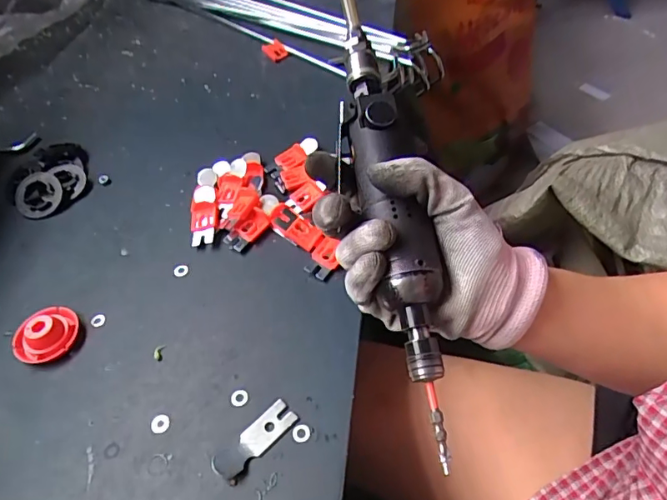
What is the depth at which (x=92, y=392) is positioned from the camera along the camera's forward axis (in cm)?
38.3

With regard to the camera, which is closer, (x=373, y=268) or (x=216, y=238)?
(x=373, y=268)

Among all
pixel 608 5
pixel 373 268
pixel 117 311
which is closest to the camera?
pixel 373 268

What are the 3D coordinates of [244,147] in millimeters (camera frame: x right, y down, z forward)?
(-103, -118, 581)

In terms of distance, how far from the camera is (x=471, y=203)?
28.0 cm

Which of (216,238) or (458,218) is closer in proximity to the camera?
(458,218)

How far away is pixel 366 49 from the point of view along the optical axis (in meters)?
0.334

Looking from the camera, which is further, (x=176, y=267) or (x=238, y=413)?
(x=176, y=267)

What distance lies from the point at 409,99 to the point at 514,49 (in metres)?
0.283

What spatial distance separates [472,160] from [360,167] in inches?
34.90

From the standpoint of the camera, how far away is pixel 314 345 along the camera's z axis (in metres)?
0.391

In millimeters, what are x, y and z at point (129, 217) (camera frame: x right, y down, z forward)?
(-206, -33, 507)

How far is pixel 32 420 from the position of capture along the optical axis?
37.5 cm

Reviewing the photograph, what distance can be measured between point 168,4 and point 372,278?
2.649 feet

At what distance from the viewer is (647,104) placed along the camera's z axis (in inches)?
52.40

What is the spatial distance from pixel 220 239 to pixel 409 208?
9.39 inches

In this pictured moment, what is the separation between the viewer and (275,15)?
31.02 inches

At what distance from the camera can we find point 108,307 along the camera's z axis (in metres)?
0.433

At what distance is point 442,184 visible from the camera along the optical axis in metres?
0.276

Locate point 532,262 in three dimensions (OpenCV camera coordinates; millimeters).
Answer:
(116, 7, 292)

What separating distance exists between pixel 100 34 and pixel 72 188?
1.389 ft

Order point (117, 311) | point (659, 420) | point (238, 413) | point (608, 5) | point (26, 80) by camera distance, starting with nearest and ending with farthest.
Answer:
1. point (659, 420)
2. point (238, 413)
3. point (117, 311)
4. point (26, 80)
5. point (608, 5)

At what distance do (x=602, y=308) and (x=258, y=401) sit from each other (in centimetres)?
24.0
